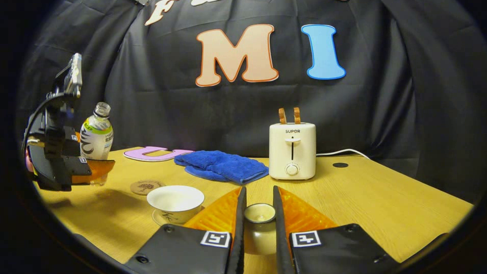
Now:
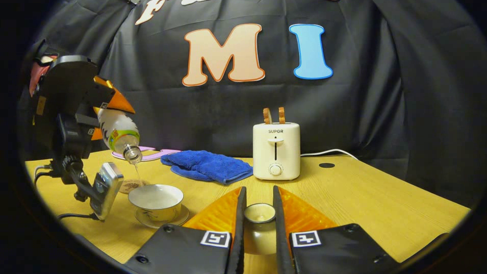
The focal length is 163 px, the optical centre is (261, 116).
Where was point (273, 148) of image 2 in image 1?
[290, 148]
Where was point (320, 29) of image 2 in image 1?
[331, 30]
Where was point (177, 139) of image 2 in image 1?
[189, 139]
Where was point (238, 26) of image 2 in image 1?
[251, 27]
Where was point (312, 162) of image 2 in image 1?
[326, 162]
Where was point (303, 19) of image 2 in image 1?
[314, 19]
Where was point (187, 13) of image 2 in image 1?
[198, 14]
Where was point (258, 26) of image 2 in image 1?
[270, 27]
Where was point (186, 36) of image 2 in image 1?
[198, 37]
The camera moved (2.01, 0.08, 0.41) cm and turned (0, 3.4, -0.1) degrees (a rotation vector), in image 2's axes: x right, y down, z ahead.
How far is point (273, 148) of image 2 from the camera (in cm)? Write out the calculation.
Match in image 1: (290, 148)
Lens distortion: small
Without the rotation = (290, 148) rotated by (0, -3.4, 0.1) degrees = (280, 148)
Shift in x = 280 - 273 = 7 px, too small to triangulate
Depth by eye ≈ 42.6 cm
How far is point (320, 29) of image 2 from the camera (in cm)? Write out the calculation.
Match in image 1: (331, 30)
Lens distortion: too large to triangulate
Depth by eye ≈ 66.2 cm
